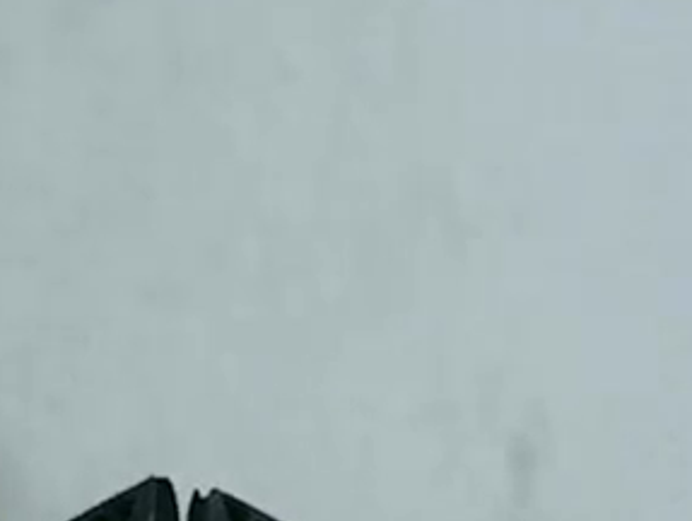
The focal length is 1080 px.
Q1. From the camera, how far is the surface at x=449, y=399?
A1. 8.0 inches.

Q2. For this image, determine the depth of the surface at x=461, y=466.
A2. 7.8 inches.

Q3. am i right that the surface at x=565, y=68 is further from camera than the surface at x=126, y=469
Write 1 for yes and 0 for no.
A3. 1

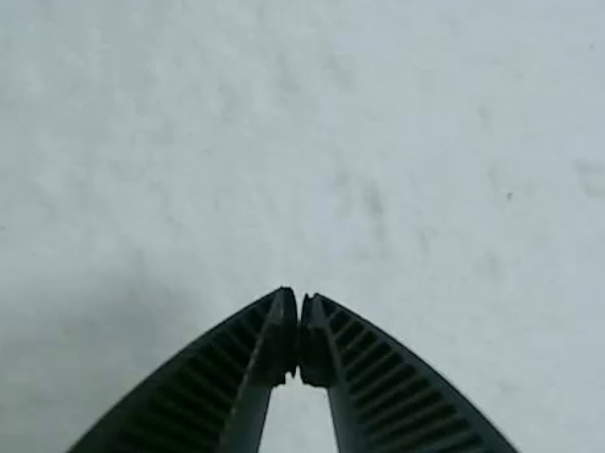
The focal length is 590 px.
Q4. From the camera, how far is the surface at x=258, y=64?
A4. 7.7 inches.

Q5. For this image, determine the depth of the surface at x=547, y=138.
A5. 8.5 inches.

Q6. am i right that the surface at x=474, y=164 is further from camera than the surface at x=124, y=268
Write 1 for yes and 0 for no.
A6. 1

